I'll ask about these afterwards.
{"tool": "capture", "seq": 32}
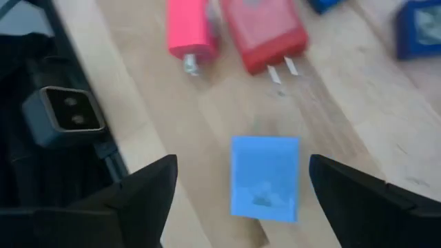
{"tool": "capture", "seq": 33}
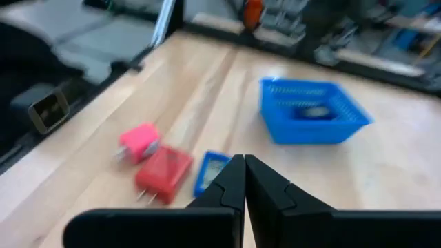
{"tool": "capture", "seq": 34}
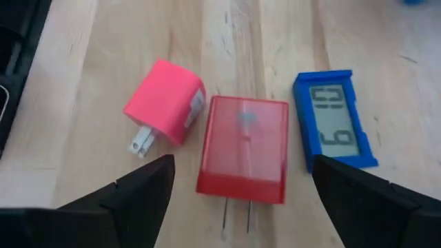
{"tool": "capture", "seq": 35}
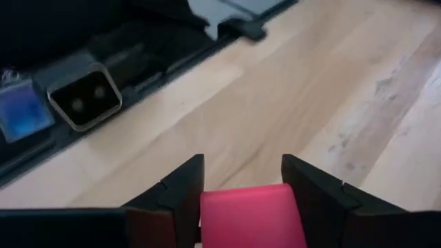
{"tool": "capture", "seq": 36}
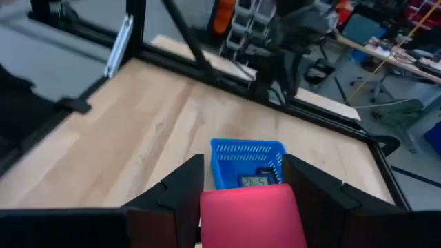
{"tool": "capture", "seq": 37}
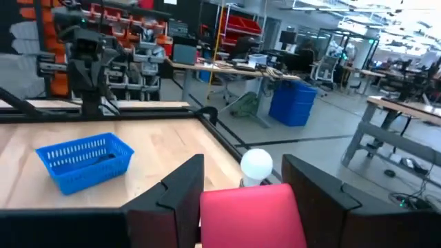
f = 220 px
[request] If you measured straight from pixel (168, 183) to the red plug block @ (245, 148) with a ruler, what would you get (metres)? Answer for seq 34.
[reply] approximately 0.04 m
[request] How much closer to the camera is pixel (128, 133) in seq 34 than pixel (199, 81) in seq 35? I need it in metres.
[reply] 0.07 m
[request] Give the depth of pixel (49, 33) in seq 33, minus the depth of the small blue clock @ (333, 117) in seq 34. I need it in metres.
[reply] 1.99 m
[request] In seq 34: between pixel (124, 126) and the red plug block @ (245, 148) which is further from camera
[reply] pixel (124, 126)
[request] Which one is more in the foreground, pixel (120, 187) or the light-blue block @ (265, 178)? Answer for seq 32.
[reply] pixel (120, 187)
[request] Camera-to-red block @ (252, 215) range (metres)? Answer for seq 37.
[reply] approximately 0.08 m
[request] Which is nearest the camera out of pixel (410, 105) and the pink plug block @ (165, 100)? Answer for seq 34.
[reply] the pink plug block @ (165, 100)
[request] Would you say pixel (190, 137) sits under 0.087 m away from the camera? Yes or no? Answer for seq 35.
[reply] no
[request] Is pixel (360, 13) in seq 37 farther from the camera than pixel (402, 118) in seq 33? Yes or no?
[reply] yes
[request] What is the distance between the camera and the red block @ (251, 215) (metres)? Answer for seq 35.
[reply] approximately 0.08 m
